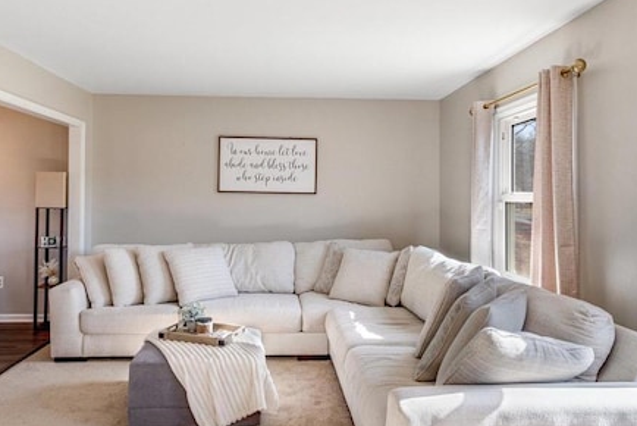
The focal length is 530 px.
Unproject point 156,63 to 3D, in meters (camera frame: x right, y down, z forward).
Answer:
(-1.20, -1.11, 4.10)

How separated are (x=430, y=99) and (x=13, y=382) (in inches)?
165

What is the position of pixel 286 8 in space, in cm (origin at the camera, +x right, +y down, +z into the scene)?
(-16, -108, 284)

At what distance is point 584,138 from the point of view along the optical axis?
2653 millimetres

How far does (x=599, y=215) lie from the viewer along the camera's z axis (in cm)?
253

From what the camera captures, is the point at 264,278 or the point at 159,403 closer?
the point at 159,403

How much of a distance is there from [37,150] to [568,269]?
5.01m

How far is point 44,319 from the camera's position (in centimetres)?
536

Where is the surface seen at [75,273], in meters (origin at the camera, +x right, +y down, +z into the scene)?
(-2.13, 0.54, 4.83)

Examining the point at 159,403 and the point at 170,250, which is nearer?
the point at 159,403

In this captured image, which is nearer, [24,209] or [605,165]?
[605,165]

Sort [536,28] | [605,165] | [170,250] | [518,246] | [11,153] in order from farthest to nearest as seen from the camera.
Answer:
[11,153], [170,250], [518,246], [536,28], [605,165]

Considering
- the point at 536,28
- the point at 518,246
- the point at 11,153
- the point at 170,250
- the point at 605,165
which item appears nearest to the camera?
the point at 605,165

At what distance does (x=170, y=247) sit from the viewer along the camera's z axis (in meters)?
4.62

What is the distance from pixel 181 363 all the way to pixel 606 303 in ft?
7.13

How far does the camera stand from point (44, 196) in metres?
5.03

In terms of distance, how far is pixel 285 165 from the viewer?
17.3 feet

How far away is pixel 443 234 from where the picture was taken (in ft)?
16.9

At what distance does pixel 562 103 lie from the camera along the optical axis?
272cm

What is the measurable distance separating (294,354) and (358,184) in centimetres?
189

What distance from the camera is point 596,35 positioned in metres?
2.59

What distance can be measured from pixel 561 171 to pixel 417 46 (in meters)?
1.32

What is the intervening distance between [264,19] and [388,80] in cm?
164
